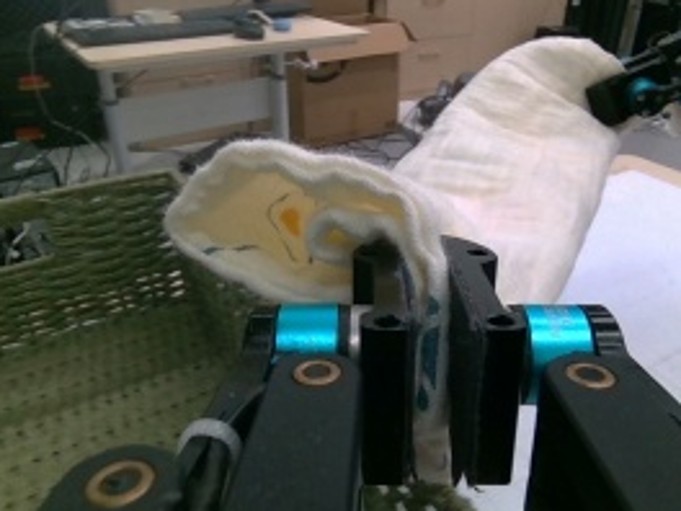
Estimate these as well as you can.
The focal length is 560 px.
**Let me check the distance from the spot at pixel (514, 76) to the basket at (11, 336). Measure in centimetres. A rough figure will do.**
Roughly 39 centimetres.

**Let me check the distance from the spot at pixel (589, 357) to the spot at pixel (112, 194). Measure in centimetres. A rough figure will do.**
Roughly 39 centimetres.

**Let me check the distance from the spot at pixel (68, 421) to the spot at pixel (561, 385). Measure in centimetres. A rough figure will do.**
Roughly 37 centimetres.

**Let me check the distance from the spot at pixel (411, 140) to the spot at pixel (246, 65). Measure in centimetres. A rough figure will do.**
Roughly 96 centimetres.

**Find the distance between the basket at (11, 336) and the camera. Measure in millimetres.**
Roughly 416 millimetres.

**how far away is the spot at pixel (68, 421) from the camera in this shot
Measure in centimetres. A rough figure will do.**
Roughly 36 centimetres.

